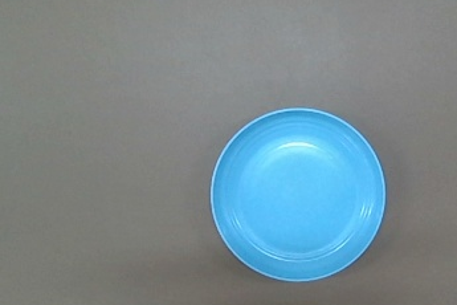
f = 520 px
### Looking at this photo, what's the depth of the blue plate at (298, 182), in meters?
0.597 m

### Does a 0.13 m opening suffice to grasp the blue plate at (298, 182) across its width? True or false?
false

